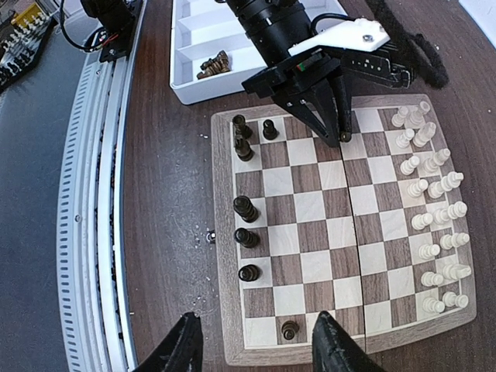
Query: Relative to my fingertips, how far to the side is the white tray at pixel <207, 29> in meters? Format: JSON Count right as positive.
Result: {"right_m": -0.080}
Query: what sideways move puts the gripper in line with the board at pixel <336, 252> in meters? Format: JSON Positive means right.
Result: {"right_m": 0.081}
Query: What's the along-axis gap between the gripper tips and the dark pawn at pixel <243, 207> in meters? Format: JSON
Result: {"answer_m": 0.133}
